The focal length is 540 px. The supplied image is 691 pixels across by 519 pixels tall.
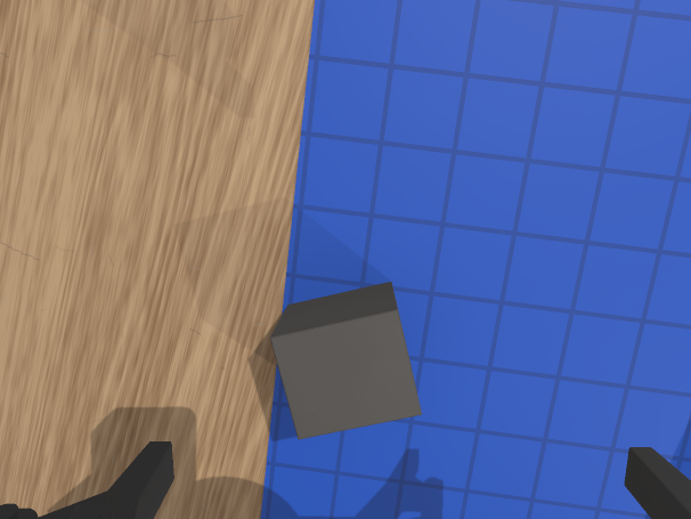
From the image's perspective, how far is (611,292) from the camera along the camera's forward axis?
223mm

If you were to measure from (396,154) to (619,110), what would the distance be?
88mm

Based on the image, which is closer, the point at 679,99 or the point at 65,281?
the point at 679,99

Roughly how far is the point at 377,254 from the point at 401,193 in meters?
0.03

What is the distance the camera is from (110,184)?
8.80 inches

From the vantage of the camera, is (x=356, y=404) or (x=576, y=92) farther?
(x=576, y=92)

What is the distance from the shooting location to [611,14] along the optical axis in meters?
0.20

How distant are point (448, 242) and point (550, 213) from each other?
4.2 cm

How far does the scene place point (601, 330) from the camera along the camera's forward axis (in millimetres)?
226

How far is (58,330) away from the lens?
0.24m

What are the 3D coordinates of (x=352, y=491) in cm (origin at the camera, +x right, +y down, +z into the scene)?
(0.3, 10.6, 24.4)

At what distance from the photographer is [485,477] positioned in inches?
9.45

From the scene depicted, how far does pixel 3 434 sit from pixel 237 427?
110 millimetres

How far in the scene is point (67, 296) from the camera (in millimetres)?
233

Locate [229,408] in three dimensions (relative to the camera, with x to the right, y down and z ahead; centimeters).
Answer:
(-5.2, 6.7, 24.0)

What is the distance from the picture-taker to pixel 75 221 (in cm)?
22.7

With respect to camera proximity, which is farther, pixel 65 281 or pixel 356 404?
pixel 65 281

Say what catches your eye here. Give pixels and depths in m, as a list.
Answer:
- block [344,362]: 0.186 m
